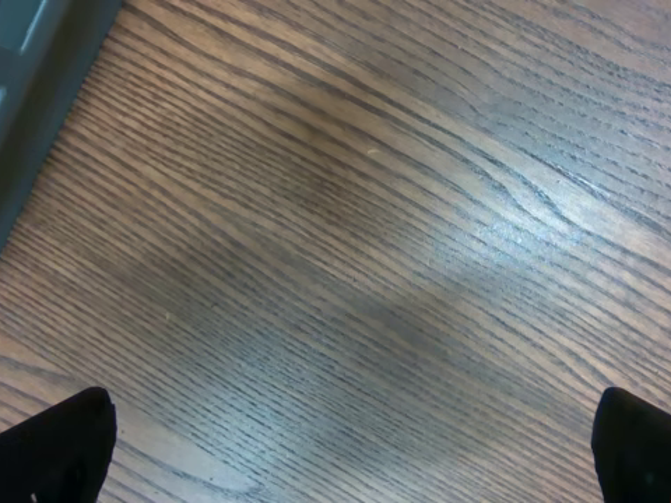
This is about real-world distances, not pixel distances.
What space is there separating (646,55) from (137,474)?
252mm

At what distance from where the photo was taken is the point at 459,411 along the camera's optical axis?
0.172 metres

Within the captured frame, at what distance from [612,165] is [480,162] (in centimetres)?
4.6

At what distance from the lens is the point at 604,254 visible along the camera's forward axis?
0.159m

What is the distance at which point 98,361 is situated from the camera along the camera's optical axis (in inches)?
7.40

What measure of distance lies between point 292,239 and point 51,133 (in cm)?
10.1

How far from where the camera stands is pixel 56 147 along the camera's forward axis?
180 millimetres

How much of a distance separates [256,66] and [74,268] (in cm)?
10.8

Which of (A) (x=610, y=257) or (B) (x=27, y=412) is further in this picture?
(B) (x=27, y=412)

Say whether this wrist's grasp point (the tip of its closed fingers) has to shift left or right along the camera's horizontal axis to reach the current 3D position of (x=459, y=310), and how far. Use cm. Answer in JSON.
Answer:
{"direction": "right", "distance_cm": 4.4}

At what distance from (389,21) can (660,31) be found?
0.092 m

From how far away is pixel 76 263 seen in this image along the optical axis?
18.5cm

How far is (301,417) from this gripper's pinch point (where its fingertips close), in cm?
9.1

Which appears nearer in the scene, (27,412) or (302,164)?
(302,164)

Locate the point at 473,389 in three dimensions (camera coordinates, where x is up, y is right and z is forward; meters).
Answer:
(-0.052, 0.052, 0.170)

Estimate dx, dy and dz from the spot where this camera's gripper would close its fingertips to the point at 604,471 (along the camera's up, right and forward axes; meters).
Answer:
(-0.007, 0.048, -0.013)

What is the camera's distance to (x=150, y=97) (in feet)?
0.569

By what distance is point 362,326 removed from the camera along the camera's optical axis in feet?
0.566

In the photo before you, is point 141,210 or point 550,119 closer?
point 550,119

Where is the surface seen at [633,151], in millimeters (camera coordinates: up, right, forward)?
(35, 104, 154)

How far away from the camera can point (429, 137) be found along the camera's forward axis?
0.162 metres

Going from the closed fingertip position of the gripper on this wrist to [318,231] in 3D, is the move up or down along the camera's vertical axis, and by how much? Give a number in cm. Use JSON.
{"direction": "up", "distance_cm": 4.2}

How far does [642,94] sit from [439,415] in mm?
136

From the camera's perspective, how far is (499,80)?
0.517ft

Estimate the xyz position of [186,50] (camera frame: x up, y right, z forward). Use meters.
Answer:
(0.075, -0.055, 0.170)
